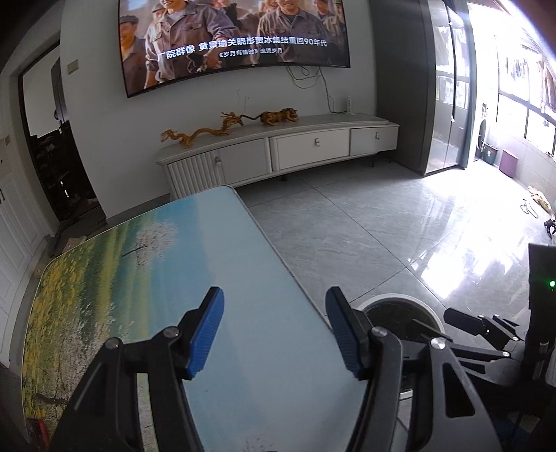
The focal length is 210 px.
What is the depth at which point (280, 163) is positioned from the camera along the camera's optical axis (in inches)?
50.13

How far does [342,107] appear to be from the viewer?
1.48 m

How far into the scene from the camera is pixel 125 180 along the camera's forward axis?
3.790ft

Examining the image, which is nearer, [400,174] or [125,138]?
[125,138]

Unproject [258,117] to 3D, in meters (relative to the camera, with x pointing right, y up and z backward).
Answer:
(-0.109, 0.743, -1.218)

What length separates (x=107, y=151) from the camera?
985 mm

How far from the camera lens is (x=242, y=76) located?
1.08 meters

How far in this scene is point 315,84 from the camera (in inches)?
50.64

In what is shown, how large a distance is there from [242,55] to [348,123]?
0.84m

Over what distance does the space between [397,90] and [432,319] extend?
1812 mm

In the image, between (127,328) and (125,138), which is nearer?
(127,328)

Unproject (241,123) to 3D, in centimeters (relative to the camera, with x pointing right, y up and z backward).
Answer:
(-20.8, 68.8, -119.8)

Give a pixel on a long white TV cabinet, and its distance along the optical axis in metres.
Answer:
[278,153], 1.226 metres

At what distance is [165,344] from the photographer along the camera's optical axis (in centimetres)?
6.6

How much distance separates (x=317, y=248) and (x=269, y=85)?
3.641 ft

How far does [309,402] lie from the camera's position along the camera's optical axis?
14.6 centimetres

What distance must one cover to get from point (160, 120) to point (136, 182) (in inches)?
17.64

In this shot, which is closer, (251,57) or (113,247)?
(113,247)
